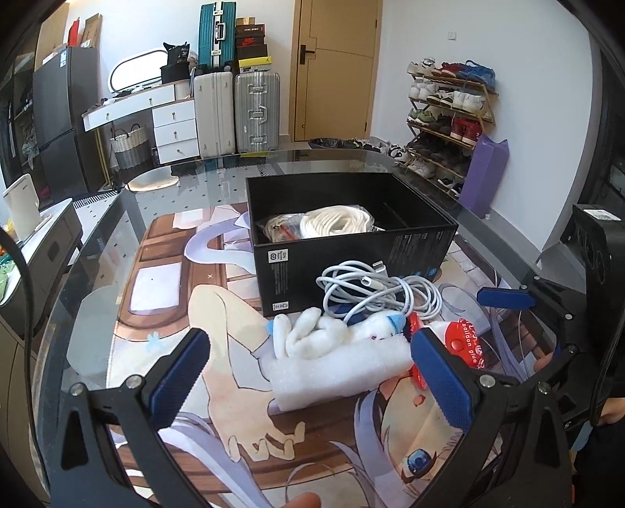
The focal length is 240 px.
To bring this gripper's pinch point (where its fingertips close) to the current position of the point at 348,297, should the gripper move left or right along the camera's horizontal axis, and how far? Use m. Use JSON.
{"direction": "right", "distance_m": 0.026}

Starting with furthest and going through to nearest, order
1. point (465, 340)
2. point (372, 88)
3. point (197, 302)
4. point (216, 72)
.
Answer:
1. point (372, 88)
2. point (216, 72)
3. point (197, 302)
4. point (465, 340)

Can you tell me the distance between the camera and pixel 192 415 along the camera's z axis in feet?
0.398

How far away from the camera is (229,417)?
12.6 centimetres

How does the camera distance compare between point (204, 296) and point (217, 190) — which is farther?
point (217, 190)

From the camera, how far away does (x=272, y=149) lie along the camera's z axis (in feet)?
5.839

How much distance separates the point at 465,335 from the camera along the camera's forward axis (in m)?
0.156

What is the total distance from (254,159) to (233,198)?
20.1 cm

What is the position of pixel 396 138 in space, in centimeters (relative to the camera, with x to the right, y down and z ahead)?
(84.3, -119.8, 206.0)

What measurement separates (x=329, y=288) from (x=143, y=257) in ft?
0.741

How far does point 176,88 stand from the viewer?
1212mm

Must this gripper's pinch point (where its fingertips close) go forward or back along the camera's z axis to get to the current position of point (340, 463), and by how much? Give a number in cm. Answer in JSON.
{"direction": "back", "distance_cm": 2.4}

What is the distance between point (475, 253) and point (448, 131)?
1.468 m

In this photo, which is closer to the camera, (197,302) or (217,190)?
(197,302)

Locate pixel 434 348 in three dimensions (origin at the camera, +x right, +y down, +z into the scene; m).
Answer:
(0.051, 0.037, 0.086)

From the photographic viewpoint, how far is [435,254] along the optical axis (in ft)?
0.657

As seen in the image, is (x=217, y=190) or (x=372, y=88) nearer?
(x=217, y=190)

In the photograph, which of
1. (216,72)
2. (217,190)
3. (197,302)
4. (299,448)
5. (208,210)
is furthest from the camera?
(216,72)

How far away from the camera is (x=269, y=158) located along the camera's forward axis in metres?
0.528

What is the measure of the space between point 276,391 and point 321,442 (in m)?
0.050

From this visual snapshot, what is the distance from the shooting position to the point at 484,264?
0.867 ft

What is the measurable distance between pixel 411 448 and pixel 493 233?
39.0cm

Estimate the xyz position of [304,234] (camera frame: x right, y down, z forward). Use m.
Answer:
(-0.007, -0.022, 0.210)

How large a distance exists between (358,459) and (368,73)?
2.833 meters

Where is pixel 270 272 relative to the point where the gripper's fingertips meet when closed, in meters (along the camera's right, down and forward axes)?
(-0.028, -0.026, 0.029)

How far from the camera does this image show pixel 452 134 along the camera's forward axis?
121.1 centimetres

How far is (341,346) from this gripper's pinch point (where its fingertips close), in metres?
0.026
